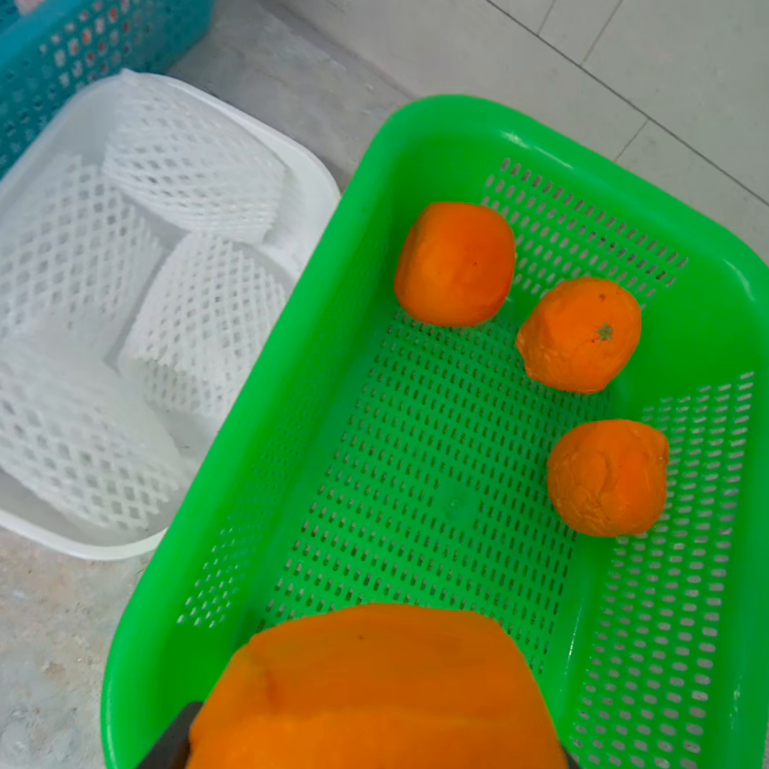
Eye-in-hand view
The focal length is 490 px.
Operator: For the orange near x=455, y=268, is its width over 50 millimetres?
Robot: yes
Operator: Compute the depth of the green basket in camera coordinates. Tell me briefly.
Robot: Roughly 313 millimetres.
